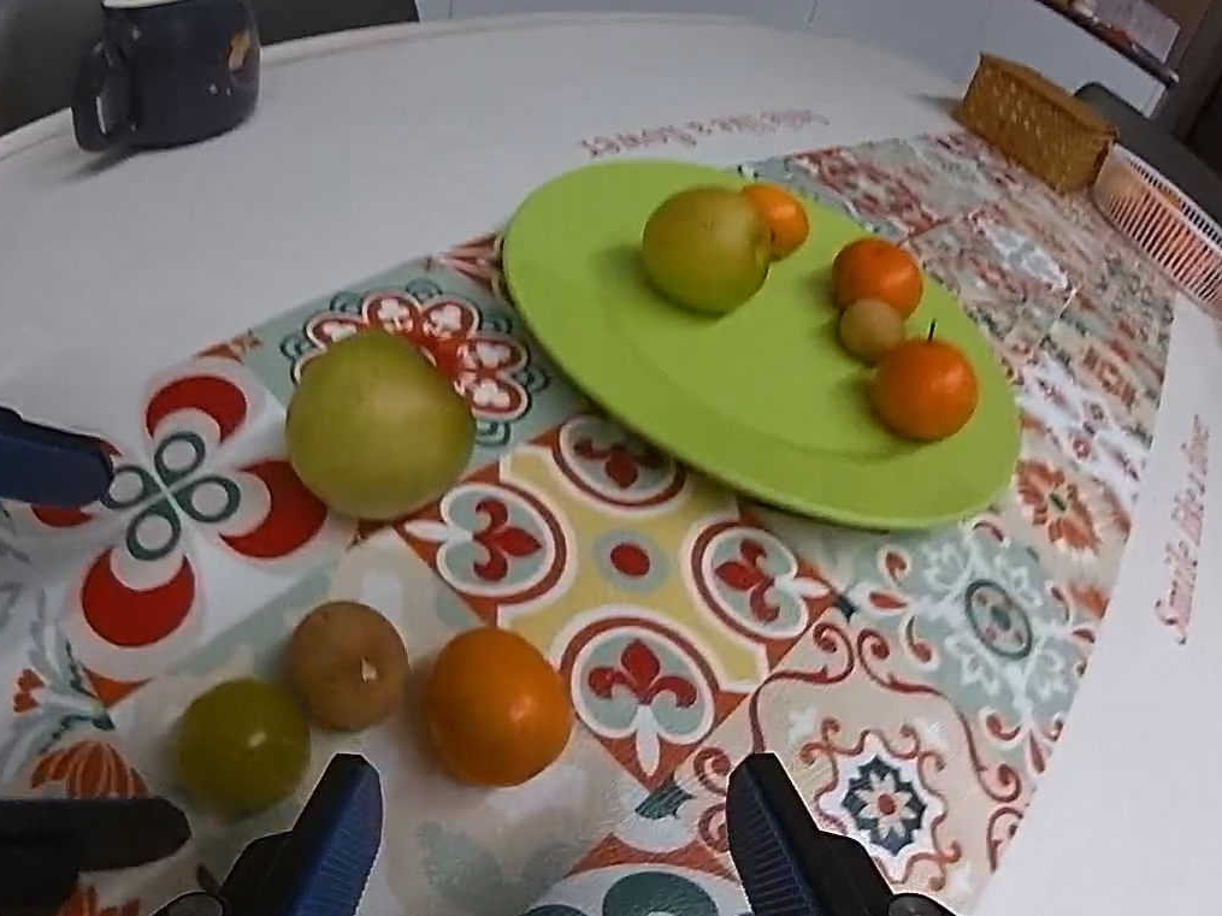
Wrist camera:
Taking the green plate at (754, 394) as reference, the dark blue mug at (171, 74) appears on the left side in the photo.
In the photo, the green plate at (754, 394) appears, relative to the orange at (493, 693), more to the right.
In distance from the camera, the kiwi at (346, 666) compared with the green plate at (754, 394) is closer.
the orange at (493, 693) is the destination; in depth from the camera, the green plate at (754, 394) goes closer
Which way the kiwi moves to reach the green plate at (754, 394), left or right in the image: right.
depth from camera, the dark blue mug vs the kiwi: farther
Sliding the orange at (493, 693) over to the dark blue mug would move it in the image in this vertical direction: up.
